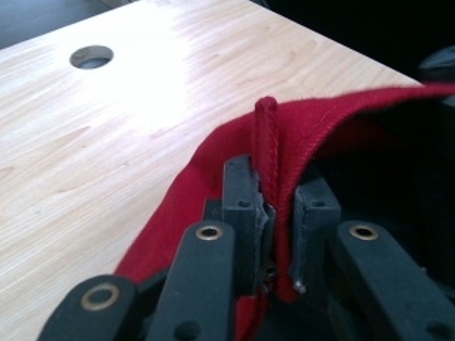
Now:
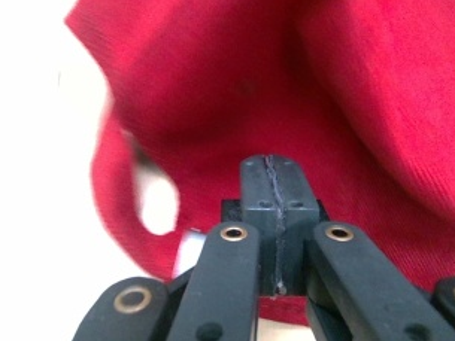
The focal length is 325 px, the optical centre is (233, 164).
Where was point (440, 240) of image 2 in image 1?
out of view
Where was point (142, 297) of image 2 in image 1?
on the gripper
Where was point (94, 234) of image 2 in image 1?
out of view
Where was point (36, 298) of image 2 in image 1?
out of view
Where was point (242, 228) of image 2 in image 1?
on the gripper
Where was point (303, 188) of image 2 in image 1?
on the gripper
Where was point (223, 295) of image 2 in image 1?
on the gripper
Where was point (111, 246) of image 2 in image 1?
out of view
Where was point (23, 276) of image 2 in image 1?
out of view
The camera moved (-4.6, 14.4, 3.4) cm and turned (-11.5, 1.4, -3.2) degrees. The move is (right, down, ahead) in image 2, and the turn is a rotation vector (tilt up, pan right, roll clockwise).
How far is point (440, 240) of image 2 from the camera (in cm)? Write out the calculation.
Match in image 1: out of view, so can't triangulate
Depth by eye ≈ 10.3 cm
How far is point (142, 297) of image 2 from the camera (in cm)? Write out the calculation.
Match in image 1: it moves with the camera, so can't triangulate
Depth by eye ≈ 5.8 cm
